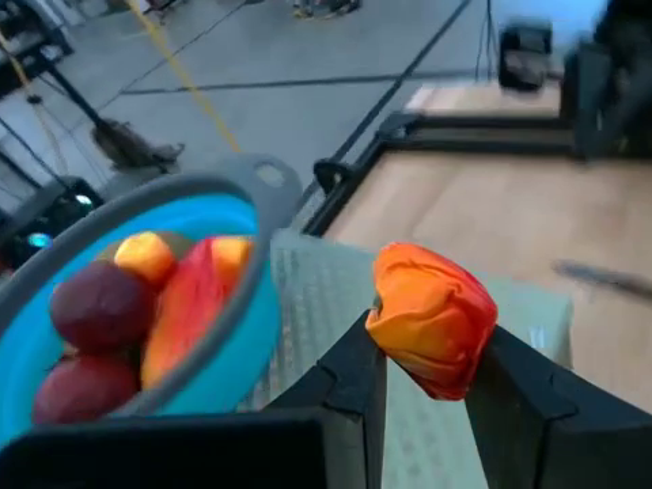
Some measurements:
1. Sorting items by how far they are from the camera, closest first, does the red-orange-yellow mango come after the small orange-red fruit near column 435, row 315?
Yes
2. Which would survive longer if the image were gradually cropped from the left: the small orange-red fruit near column 435, row 315 or the red-orange-yellow mango?
The small orange-red fruit
3. In Hebrew reading order, which of the red-orange-yellow mango or the small orange-red fruit near column 435, row 315 would be read first?
The small orange-red fruit
4. Advising a photographer using on-camera flash on two matching objects: which risks being overexposed, the red-orange-yellow mango or the small orange-red fruit near column 435, row 315?
The small orange-red fruit
